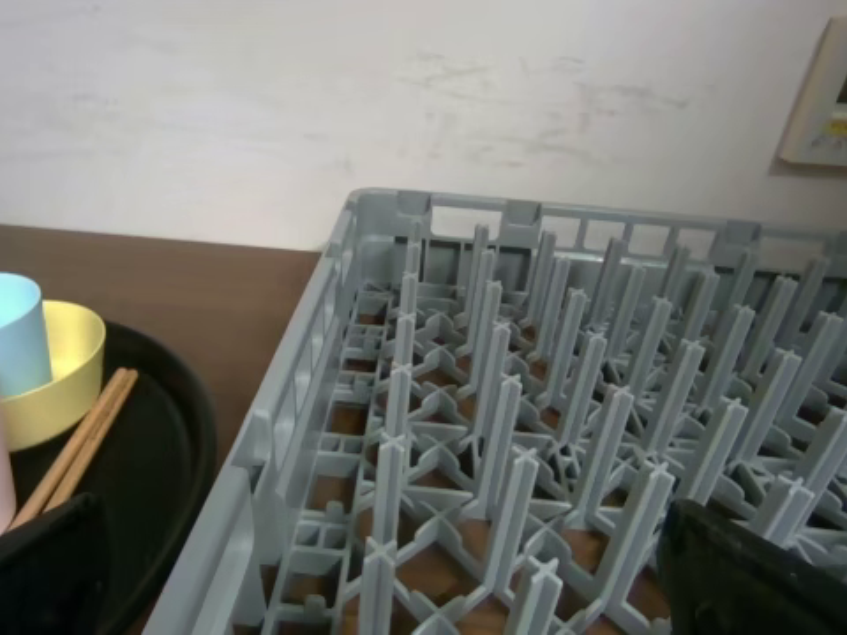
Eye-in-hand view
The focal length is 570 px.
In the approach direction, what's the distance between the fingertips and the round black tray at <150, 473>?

Around 18.9 cm

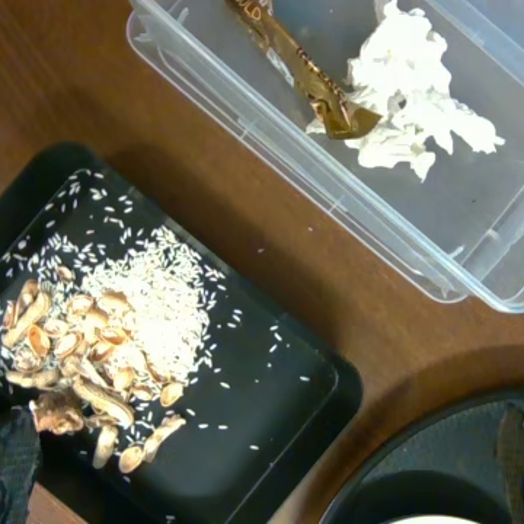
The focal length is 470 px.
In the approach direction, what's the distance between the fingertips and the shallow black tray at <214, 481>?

Around 16.8 cm

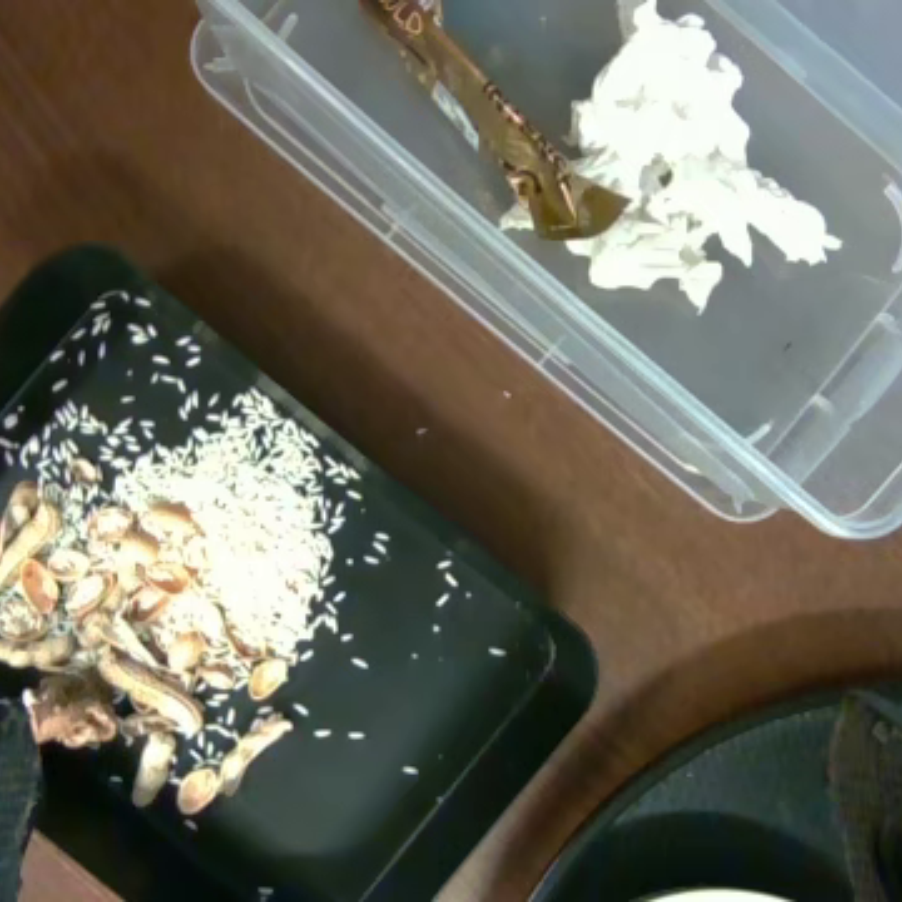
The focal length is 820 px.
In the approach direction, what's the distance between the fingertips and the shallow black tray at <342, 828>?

Around 16.8 cm

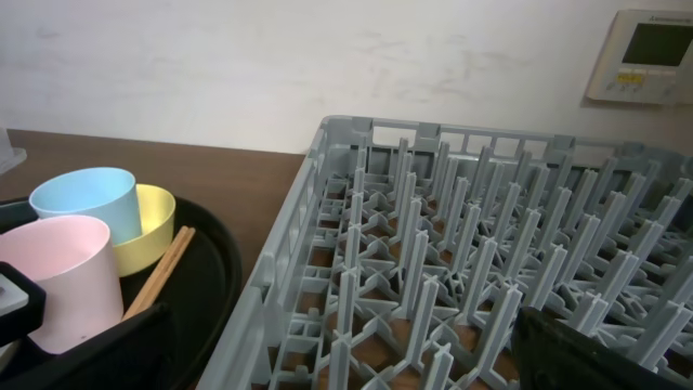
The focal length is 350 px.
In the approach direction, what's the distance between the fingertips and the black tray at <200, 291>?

Around 18.8 cm

